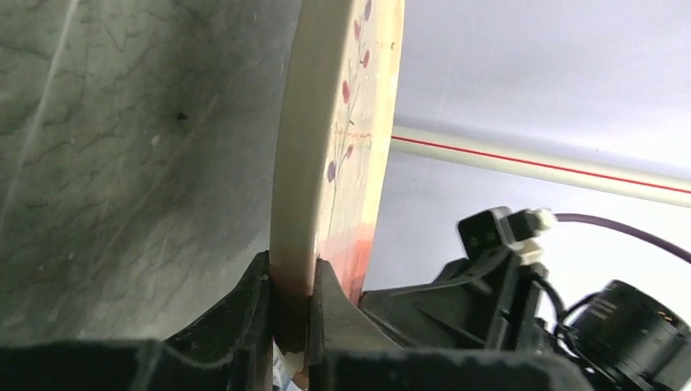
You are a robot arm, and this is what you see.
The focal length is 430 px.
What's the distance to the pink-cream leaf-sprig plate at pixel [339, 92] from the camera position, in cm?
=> Roughly 10.3 cm.
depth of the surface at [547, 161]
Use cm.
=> I'd say 42.3 cm.
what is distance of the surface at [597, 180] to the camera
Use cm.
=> Approximately 42.0 cm.
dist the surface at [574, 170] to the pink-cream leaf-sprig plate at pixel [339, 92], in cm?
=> Around 38.3 cm.
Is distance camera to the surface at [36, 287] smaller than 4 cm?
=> nope
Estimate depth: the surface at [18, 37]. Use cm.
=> The camera is 8.8 cm from the surface at [18, 37].
